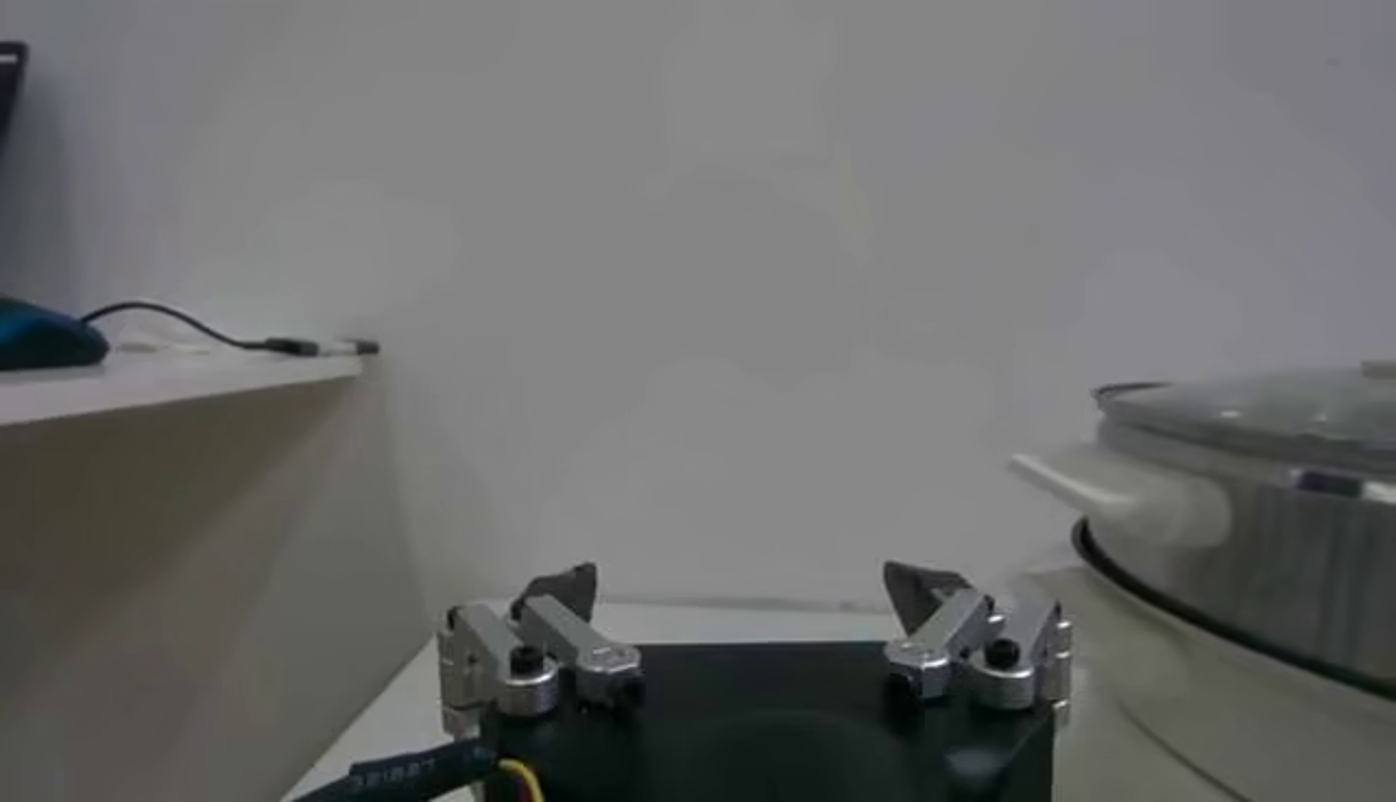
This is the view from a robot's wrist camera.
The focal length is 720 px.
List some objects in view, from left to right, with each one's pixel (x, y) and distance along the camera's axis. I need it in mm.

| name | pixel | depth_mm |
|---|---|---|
| blue computer mouse | [31, 336] | 391 |
| silver electric cooking pot | [1259, 511] | 234 |

